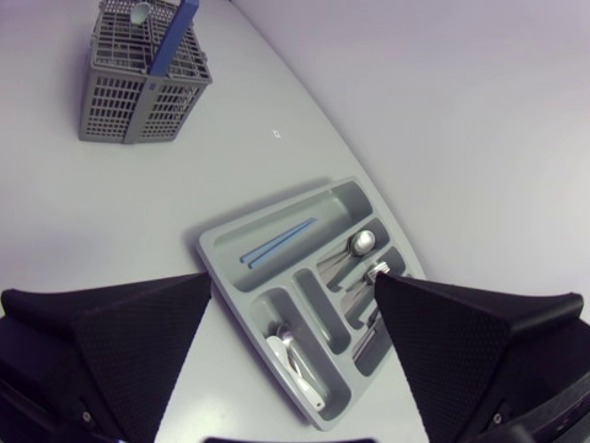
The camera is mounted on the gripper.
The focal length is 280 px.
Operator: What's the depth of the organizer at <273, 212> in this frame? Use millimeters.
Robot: Looks like 367 millimeters.
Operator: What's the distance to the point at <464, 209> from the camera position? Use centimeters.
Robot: Depth: 62.3 centimeters.
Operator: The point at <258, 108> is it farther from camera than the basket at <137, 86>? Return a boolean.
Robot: True
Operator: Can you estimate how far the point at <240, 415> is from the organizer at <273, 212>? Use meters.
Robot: roughly 0.257 meters
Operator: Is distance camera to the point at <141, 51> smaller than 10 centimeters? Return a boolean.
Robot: False
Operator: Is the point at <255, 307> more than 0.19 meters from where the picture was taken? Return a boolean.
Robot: True
